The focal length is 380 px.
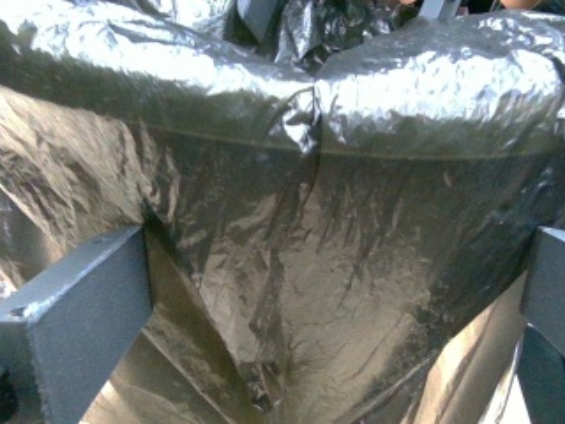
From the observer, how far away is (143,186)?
0.265ft

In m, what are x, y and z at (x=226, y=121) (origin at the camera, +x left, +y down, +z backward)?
(0.010, -0.017, -0.071)

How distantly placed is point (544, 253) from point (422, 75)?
51mm

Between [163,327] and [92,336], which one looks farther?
[163,327]

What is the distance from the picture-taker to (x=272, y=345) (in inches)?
3.68

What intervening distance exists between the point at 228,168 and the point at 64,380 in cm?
4.6

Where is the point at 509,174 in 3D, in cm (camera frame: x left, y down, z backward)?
(-4.8, -0.8, -7.9)

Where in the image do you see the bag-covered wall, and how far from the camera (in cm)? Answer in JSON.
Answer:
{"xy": [316, 219], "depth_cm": 8.0}

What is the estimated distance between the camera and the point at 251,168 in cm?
7.3

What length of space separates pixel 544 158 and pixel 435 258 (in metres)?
0.032

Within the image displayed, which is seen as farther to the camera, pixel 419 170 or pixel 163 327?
pixel 163 327

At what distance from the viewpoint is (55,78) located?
7.4 centimetres

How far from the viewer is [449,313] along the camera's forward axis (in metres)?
0.093

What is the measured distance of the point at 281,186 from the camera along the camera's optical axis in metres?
0.075

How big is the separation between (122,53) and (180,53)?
0.011 metres

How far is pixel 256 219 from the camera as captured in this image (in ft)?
0.261

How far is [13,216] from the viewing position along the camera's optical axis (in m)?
0.099
